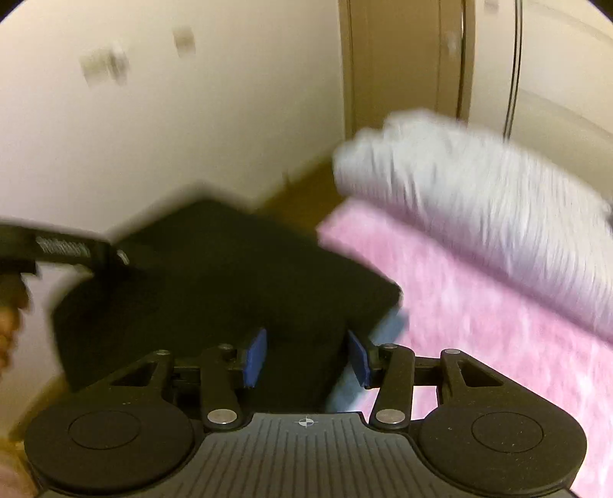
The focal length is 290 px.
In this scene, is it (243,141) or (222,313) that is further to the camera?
(243,141)

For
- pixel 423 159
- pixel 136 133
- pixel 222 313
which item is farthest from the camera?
pixel 136 133

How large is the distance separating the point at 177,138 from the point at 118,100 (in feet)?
1.090

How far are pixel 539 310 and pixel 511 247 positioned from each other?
0.140 m

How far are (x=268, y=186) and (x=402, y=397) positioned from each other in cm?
164.9

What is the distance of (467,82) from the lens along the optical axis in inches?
50.61

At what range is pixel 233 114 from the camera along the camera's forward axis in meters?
1.206

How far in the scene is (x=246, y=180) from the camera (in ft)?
4.817

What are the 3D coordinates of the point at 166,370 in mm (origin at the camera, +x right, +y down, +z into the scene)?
(-42, 31, 73)

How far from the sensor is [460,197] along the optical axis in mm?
507

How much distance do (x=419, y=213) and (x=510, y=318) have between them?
0.296 metres

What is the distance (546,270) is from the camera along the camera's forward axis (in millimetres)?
418

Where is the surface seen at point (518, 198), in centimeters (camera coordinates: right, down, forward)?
(44.4, -14.0, 46.7)

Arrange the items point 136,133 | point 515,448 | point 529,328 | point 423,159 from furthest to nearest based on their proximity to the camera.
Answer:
point 136,133
point 423,159
point 529,328
point 515,448

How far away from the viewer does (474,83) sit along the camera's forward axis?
1.276m

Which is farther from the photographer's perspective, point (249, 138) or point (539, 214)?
point (249, 138)

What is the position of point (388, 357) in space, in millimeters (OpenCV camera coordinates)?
(28, 31, 91)

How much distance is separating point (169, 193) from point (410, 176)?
3.285 ft

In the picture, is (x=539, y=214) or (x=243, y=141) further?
(x=243, y=141)

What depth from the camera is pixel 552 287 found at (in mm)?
421

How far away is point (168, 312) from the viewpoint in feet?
0.510

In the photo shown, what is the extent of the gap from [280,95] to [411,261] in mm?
1305

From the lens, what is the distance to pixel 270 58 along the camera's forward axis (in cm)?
119.6
